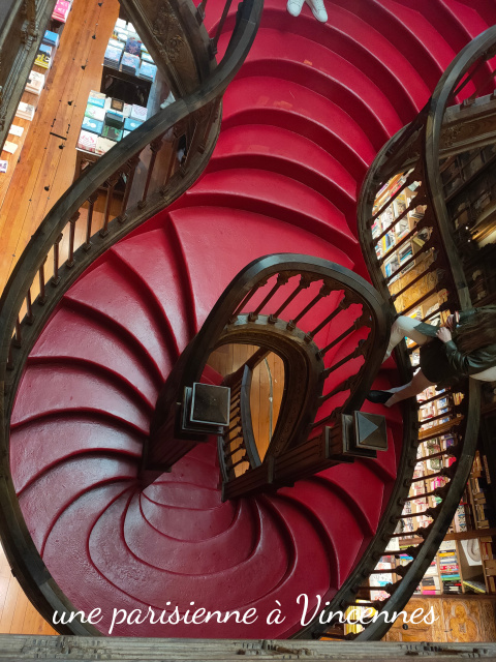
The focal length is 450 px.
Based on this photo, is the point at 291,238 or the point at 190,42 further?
the point at 291,238

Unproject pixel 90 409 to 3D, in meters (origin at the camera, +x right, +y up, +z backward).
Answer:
(-0.97, -0.48, -2.77)

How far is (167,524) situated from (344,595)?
133 centimetres

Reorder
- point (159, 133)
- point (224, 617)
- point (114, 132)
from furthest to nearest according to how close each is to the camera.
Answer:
point (114, 132)
point (224, 617)
point (159, 133)

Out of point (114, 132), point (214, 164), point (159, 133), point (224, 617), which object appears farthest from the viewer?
point (114, 132)

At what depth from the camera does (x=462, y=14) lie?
3840 mm

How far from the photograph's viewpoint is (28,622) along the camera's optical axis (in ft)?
10.4

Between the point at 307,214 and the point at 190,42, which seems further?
the point at 307,214

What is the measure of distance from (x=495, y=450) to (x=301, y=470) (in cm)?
225

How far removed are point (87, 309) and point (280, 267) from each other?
144 cm

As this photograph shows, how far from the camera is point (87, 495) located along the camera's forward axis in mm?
2865

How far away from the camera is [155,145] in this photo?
2453mm

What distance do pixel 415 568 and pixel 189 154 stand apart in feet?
9.75

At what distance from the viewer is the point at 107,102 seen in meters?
4.15

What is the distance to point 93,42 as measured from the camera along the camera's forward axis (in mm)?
5078

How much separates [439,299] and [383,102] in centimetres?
245

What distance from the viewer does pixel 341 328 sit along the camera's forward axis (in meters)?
3.79

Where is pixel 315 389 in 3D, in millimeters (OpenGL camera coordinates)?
(480, -414, -3180)

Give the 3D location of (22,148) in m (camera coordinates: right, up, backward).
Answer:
(-2.15, 1.74, -4.27)

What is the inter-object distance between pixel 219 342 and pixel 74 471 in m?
1.21

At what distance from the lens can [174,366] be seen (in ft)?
9.44

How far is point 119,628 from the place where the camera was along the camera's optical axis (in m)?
2.50

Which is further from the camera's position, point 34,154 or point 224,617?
point 34,154
